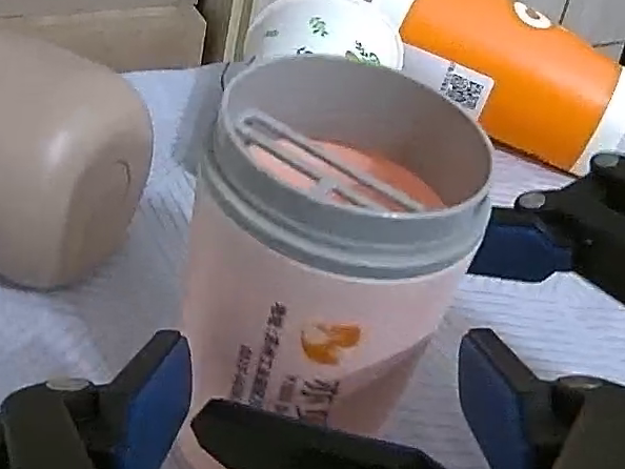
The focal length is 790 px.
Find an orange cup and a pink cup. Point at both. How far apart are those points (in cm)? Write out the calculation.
Orange cup: pixel (549, 96), depth ≈ 36.0 cm
Pink cup: pixel (339, 220), depth ≈ 13.9 cm
Offset across the image ≈ 11.4 cm
Depth offset = 36.0 - 13.9 = 22.1 cm
Total distance = √(offset across the image² + depth offset²) = √(11.4² + 22.1²) = 24.9 cm
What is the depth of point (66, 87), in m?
0.23
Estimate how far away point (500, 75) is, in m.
0.36
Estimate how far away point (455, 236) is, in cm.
14.6
